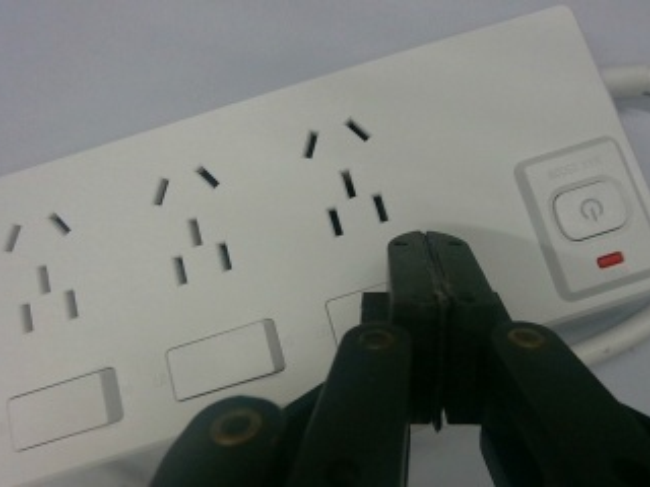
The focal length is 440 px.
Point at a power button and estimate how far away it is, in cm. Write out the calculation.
Position in the image: (590, 210)
Endpoints: (557, 221), (622, 199)
Size in the image = sqrt((622 - 557)^2 + (221 - 199)^2) = 69 px
Actual size ≈ 1.8 cm
Depth = focal length * actual size / size in the image = 440 * 1.8 / 69 = 11.5 cm
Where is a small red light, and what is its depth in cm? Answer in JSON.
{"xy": [612, 258], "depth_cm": 11.1}
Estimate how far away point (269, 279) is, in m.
0.12
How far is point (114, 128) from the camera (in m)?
0.15
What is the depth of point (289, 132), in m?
0.12
